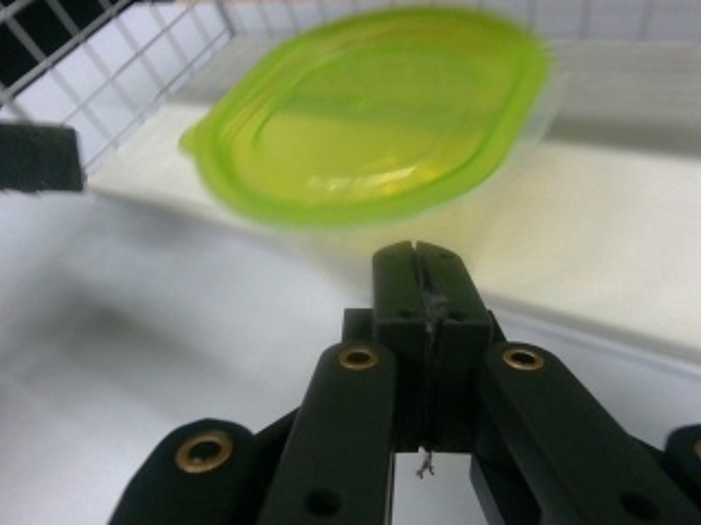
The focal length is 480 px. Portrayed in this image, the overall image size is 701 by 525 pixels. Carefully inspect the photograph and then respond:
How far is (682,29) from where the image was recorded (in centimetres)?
21.5

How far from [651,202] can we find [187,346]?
0.19 meters

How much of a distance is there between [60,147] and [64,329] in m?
0.10

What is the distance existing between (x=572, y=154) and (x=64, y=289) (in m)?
0.25

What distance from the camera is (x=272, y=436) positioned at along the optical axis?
6.6cm

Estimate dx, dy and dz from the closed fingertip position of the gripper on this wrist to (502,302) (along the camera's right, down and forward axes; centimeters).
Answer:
(4.0, 0.8, 5.1)

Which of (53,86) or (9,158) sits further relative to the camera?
(53,86)

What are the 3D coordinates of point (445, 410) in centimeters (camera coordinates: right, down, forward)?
(1.7, 2.6, 8.2)

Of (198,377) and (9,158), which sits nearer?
(9,158)

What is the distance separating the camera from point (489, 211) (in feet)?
0.60

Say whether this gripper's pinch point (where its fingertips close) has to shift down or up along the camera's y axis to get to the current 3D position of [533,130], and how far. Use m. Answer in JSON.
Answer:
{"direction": "up", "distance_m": 0.064}

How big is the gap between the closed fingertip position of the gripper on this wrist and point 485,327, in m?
0.04

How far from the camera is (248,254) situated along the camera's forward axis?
0.743 feet

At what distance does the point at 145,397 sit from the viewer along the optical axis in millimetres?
194

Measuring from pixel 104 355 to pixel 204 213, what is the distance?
3.08 inches

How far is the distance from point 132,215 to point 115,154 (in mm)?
47

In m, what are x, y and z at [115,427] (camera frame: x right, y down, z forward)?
(-0.092, 0.065, 0.189)

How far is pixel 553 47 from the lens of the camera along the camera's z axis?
9.18 inches

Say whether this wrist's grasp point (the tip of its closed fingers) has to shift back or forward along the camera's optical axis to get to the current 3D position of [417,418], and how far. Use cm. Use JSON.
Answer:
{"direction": "back", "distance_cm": 2.9}

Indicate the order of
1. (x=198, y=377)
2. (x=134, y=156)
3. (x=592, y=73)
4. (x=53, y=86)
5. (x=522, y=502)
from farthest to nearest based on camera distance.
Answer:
(x=53, y=86)
(x=134, y=156)
(x=592, y=73)
(x=198, y=377)
(x=522, y=502)

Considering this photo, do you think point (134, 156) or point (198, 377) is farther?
point (134, 156)

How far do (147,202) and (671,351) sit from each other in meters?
0.24

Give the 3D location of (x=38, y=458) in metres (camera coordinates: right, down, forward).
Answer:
(-0.123, 0.077, 0.190)

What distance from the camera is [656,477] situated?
0.05 m

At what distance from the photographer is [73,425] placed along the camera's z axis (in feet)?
0.64

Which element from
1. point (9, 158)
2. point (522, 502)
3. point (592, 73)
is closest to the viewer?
point (522, 502)

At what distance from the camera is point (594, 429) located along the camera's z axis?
0.06 m
